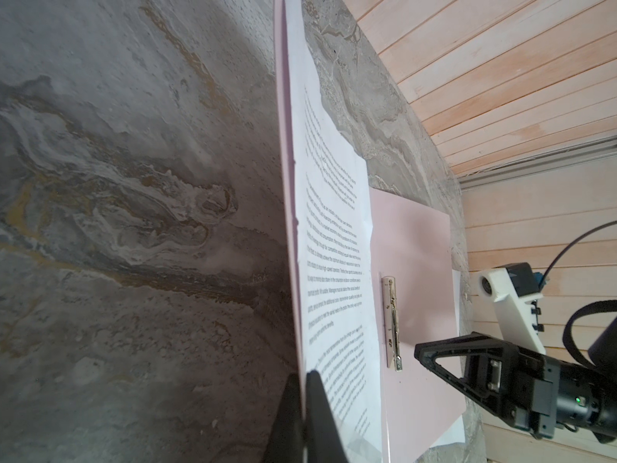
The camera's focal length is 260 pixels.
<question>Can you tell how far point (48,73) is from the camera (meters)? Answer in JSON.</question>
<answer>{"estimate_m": 0.11}</answer>
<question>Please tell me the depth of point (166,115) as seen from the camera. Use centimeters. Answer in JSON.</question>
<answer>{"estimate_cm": 14}</answer>
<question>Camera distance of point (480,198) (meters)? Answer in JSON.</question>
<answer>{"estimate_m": 0.82}</answer>
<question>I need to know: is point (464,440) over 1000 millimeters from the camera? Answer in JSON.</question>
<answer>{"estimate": false}</answer>
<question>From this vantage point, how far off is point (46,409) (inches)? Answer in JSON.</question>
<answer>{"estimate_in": 4}</answer>
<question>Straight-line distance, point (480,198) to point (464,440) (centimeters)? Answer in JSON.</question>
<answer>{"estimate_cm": 62}</answer>
